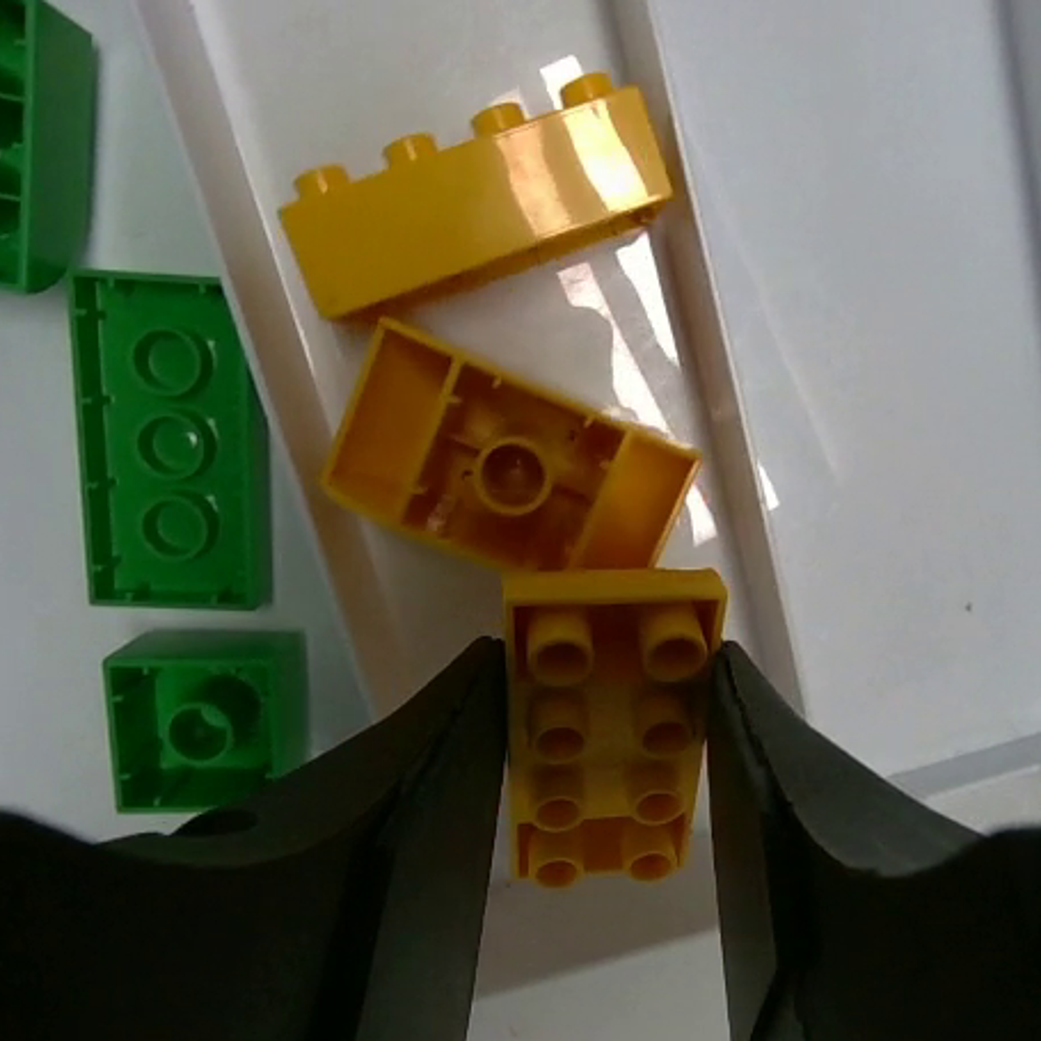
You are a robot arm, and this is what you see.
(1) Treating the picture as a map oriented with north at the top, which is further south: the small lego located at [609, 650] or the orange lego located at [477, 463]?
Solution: The small lego
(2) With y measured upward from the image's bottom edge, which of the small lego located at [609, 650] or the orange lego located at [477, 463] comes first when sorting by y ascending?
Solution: The small lego
